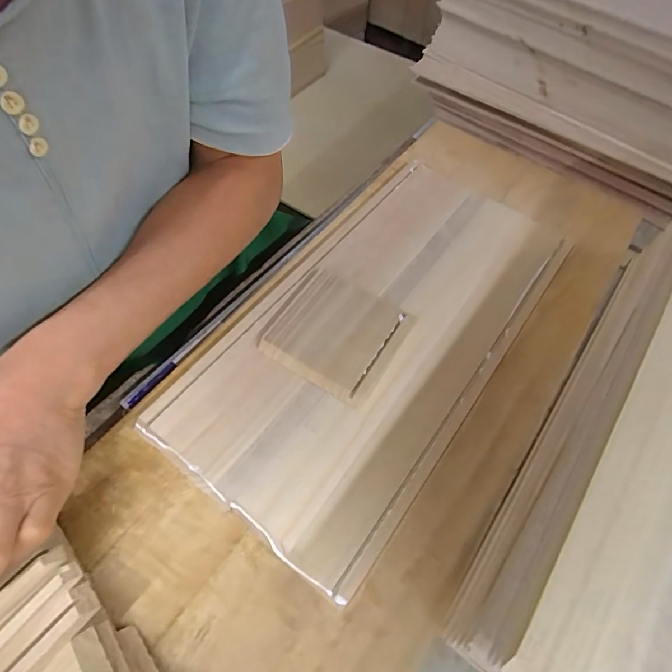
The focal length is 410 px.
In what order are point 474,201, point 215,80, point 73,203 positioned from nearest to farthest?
1. point 73,203
2. point 215,80
3. point 474,201

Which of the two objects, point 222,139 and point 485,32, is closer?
point 222,139

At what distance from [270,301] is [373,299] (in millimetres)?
91

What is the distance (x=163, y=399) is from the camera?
0.307m

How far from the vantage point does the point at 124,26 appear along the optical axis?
0.197 m

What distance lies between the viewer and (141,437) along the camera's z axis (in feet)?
0.983

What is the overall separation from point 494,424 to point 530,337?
0.281 feet

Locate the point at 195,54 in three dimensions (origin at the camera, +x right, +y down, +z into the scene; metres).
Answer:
(-0.082, -0.165, 0.240)

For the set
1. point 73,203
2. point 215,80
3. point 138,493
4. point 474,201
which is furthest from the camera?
point 474,201

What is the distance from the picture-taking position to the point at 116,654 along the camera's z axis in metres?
0.218

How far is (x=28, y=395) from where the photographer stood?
0.785 feet

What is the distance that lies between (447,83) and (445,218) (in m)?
0.191

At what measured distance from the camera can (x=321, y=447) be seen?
0.972ft

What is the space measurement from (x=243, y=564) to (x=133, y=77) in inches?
11.48

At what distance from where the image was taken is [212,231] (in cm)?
30.2

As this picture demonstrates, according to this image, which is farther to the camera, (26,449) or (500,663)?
(26,449)

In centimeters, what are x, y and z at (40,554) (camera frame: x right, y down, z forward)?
(-16.2, 12.0, 22.5)

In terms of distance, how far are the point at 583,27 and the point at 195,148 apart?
366 mm

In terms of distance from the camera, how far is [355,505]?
278 millimetres

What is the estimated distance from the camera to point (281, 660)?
24.1 centimetres

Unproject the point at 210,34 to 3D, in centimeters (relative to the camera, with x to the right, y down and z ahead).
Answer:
(-7.2, -17.4, 23.6)

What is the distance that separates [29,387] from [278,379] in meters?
0.156

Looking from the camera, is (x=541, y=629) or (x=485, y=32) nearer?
(x=541, y=629)
